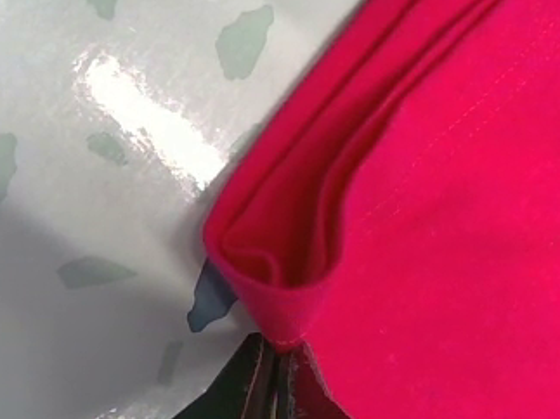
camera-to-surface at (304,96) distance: 148 millimetres
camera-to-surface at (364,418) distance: 167 millimetres
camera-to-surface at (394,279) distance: 164 millimetres
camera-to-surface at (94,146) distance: 134 millimetres
